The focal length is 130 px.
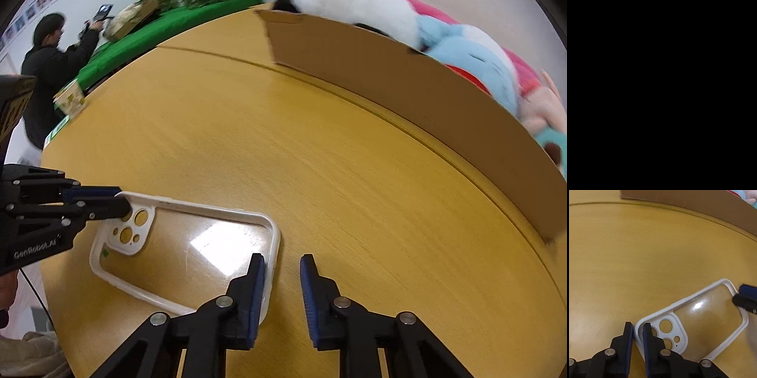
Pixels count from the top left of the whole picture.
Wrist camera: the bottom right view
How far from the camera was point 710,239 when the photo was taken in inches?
8.96

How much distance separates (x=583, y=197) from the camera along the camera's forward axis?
216mm

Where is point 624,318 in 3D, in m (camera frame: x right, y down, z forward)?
(-0.040, 0.037, 0.135)

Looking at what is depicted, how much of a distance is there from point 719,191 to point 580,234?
269mm

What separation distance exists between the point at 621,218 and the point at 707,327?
0.209 m

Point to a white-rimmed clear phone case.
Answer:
(706, 318)

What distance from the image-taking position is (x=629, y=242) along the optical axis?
18.0 cm

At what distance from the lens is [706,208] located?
253mm

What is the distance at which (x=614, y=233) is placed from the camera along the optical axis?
0.182 meters

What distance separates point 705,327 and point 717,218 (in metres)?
0.257

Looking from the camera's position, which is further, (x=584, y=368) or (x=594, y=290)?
(x=594, y=290)

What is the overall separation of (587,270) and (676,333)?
131 millimetres

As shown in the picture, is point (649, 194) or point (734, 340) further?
point (649, 194)

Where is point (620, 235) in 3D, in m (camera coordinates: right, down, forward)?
(-0.060, -0.074, 0.183)

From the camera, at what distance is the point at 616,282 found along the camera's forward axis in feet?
0.492

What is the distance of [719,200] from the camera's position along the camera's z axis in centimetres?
22.4

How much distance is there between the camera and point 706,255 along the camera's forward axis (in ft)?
0.674

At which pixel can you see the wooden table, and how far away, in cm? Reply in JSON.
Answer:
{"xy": [593, 260], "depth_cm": 15.5}

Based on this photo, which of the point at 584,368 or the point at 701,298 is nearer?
the point at 584,368
